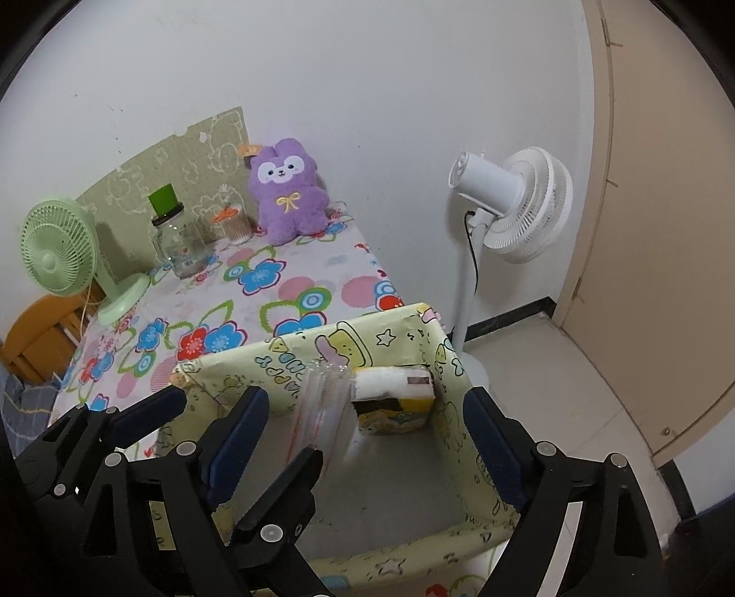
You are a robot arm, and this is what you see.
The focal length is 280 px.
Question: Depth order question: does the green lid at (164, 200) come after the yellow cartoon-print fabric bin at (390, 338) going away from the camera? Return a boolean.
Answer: True

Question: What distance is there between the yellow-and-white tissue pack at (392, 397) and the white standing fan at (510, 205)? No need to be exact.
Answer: Around 548 mm

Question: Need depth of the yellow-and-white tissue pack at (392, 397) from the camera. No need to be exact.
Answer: Around 160 mm

